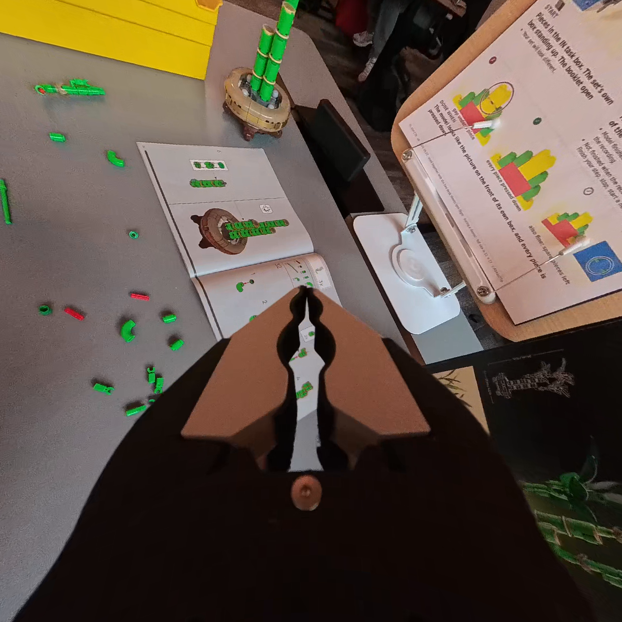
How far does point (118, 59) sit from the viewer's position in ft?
1.177

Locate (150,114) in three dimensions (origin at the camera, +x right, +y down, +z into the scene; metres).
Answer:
(-0.216, -0.265, 0.352)

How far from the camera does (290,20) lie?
1.011 feet

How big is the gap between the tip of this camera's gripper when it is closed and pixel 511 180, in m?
0.276

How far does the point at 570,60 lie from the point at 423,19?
272.7 centimetres

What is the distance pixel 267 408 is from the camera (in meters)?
0.071

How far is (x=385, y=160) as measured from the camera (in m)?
2.046

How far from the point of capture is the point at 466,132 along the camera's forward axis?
29.6cm

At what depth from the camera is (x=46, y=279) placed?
0.236 m

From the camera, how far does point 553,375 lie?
0.205m

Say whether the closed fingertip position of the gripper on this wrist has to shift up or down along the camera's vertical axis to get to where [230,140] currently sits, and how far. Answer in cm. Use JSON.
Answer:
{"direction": "up", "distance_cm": 24.6}

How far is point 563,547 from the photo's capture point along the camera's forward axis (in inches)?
7.28

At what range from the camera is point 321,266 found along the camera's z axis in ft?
1.210

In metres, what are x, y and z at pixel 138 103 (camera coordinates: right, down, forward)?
(-0.231, -0.278, 0.349)

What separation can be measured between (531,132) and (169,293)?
0.408 metres

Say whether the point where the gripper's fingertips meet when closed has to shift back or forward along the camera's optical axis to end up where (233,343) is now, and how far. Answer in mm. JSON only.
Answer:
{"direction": "back", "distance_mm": 59}

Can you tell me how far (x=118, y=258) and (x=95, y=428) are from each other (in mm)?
162

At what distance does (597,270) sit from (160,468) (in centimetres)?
36.0

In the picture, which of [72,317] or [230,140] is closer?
[72,317]

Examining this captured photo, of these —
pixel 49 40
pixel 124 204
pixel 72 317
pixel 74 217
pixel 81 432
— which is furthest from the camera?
pixel 49 40

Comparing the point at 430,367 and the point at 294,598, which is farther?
the point at 430,367

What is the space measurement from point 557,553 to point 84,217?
1.636 ft

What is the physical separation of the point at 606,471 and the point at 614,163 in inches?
10.02

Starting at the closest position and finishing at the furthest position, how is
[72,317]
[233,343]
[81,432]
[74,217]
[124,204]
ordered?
[233,343] < [81,432] < [72,317] < [74,217] < [124,204]

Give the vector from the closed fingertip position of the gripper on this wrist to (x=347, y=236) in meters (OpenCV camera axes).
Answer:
(0.062, -0.111, 0.279)

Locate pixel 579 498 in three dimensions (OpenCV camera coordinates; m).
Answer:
(0.187, 0.130, 0.182)

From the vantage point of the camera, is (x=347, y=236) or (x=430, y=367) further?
(x=347, y=236)
